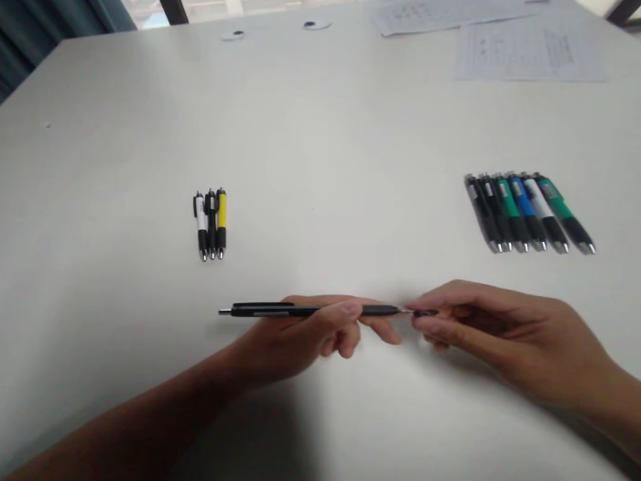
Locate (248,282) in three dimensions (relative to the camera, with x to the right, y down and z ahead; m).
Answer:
(-0.080, 0.061, 0.304)

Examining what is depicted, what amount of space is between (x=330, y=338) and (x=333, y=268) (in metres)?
0.115

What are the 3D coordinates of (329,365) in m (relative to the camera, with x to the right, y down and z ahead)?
(0.007, 0.151, 0.258)

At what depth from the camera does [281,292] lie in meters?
0.296

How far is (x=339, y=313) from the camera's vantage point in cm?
19.5

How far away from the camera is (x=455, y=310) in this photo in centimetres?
24.9

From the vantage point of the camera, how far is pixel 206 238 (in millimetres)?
331

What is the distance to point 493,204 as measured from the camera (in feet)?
1.226

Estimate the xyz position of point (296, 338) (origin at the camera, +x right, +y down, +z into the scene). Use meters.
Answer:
(-0.018, 0.091, 0.194)

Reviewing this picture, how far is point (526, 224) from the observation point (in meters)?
0.357

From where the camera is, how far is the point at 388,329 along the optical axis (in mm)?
227

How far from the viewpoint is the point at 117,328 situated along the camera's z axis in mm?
258

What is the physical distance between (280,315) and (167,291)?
166mm

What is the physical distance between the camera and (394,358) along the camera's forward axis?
0.878 feet

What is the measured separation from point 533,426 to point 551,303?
14.1 centimetres
